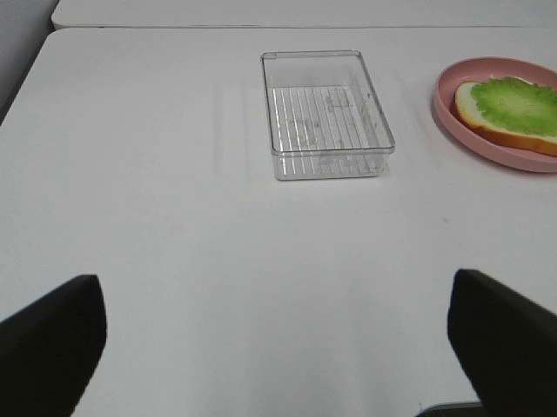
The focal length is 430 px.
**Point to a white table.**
(175, 261)

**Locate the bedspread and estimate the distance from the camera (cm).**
I can't find the bedspread in this picture.

